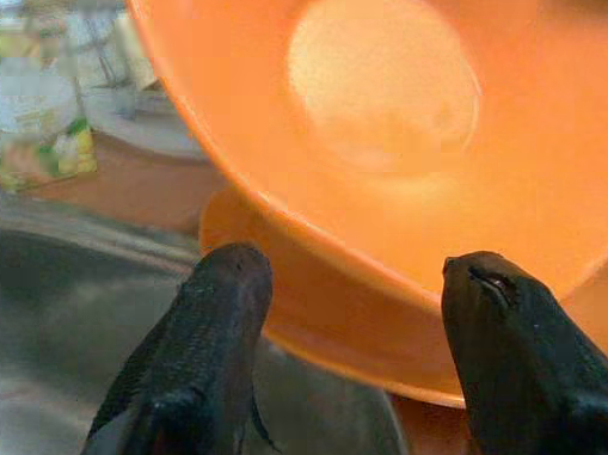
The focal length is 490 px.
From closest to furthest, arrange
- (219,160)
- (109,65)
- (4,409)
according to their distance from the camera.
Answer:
1. (219,160)
2. (4,409)
3. (109,65)

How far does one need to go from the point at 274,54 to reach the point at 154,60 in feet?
0.229

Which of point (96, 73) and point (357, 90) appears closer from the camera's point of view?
point (357, 90)

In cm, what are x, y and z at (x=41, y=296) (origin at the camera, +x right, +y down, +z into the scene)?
(-18.2, 4.8, 33.4)

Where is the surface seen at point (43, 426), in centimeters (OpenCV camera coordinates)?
(-19.4, 14.9, 35.9)

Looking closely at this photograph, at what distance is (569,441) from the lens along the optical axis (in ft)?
0.197

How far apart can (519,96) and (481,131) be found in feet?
0.077

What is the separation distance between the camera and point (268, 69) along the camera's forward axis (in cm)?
18.4

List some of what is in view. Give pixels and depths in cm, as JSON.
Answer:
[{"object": "raised bowl", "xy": [403, 98], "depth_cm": 20.2}]

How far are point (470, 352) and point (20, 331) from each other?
1.201ft

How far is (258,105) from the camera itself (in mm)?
168

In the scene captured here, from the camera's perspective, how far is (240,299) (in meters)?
0.076

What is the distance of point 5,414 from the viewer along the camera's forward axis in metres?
0.362

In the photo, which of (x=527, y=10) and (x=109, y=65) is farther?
(x=109, y=65)

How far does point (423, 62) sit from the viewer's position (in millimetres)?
208

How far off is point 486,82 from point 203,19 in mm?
129

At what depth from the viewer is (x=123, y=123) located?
0.453m

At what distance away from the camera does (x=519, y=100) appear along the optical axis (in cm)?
20.9
